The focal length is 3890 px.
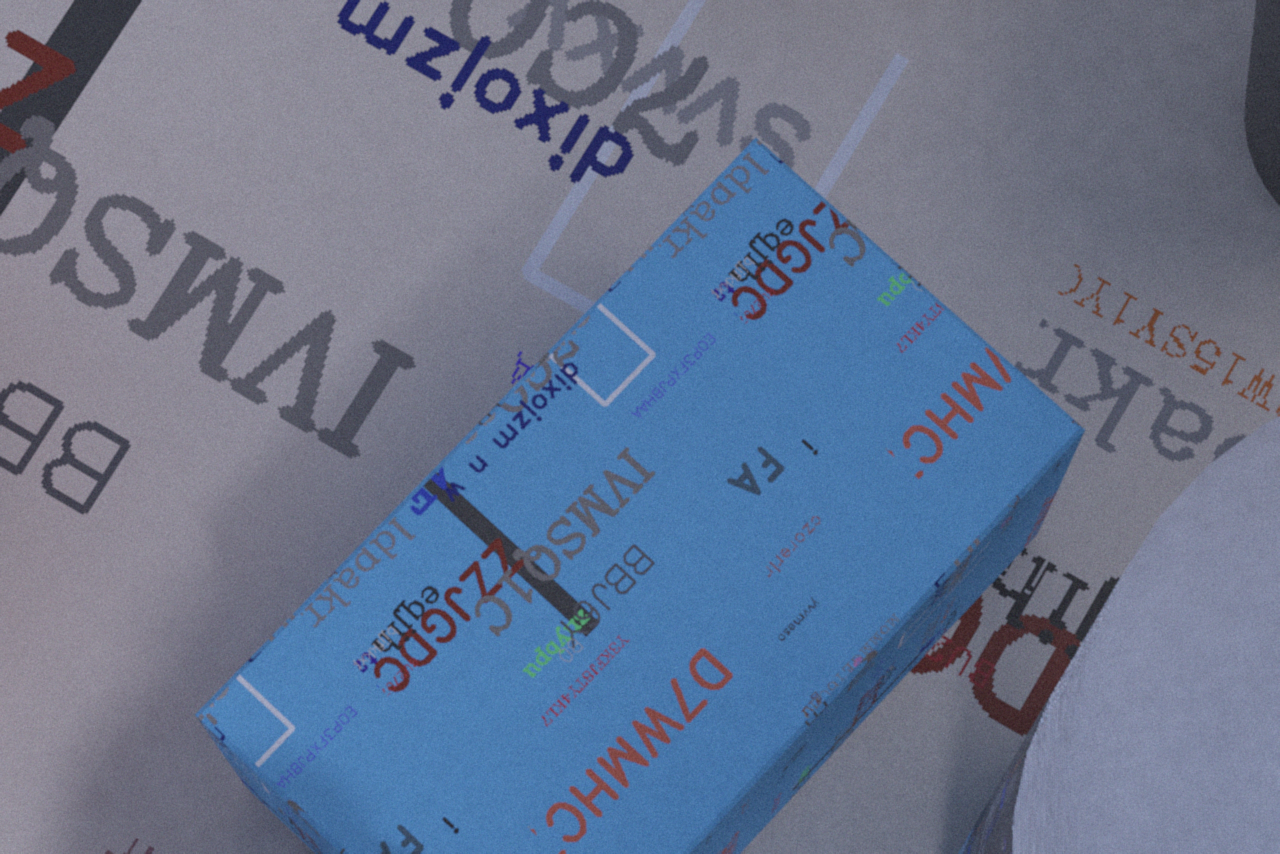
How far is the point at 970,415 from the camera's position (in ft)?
1.894

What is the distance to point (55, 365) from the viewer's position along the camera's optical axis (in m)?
0.658

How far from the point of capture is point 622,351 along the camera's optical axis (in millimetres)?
580

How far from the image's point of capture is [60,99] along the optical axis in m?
0.669

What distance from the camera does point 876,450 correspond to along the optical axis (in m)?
0.576

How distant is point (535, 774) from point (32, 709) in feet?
0.384

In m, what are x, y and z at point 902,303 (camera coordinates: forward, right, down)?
(0.581, 0.039, -0.018)

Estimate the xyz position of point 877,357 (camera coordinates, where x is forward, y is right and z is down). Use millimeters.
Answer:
(579, 35, -10)

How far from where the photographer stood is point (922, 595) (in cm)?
57.1

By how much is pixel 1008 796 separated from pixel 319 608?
0.389ft

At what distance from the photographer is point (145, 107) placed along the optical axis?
66.9cm

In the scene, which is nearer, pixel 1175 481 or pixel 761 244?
pixel 761 244

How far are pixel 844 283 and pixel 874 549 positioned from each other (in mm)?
41

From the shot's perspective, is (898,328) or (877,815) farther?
(877,815)

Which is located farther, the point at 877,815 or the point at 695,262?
the point at 877,815

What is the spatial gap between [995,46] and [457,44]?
0.305 ft

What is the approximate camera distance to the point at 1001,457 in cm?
57.6
